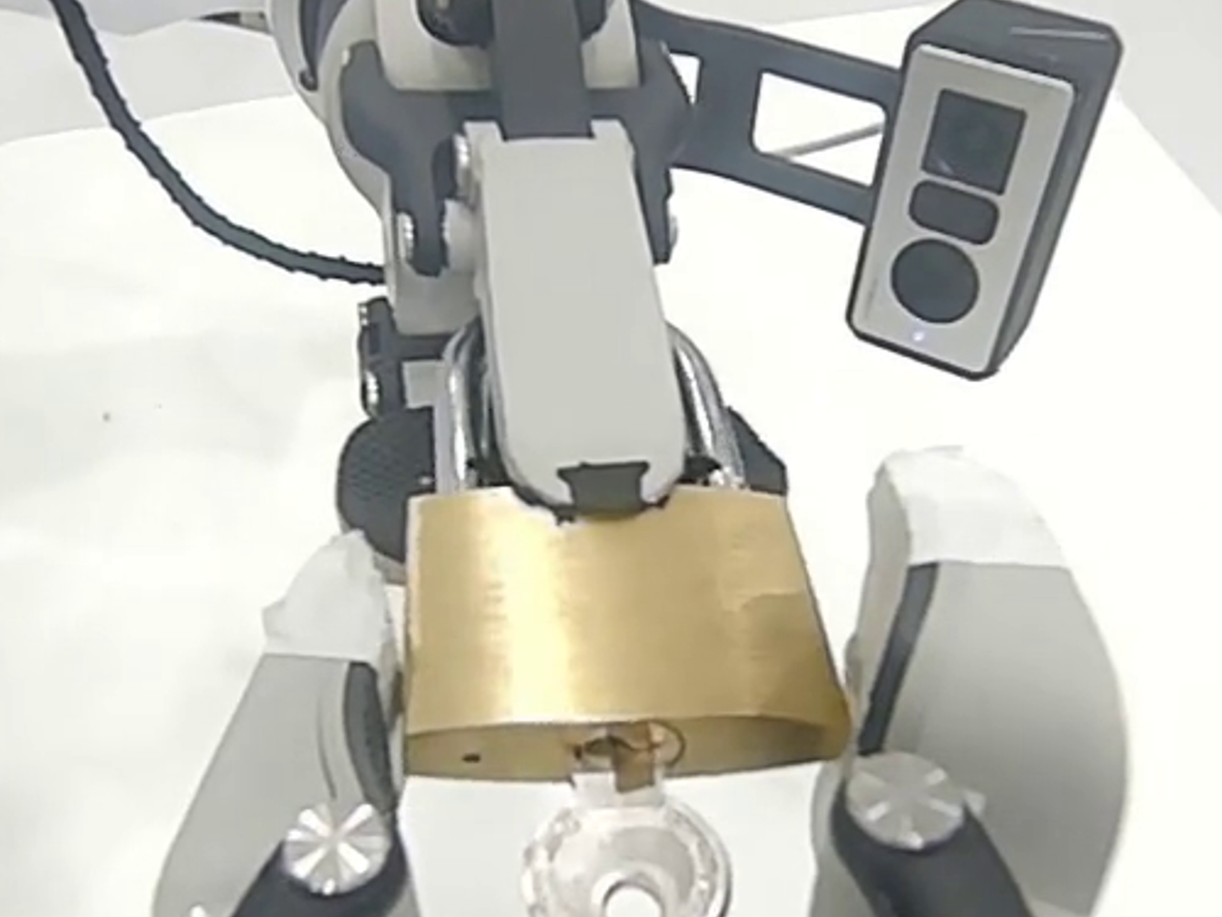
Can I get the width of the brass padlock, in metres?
0.027
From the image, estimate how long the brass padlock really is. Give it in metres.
0.046
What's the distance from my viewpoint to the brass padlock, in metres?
0.123
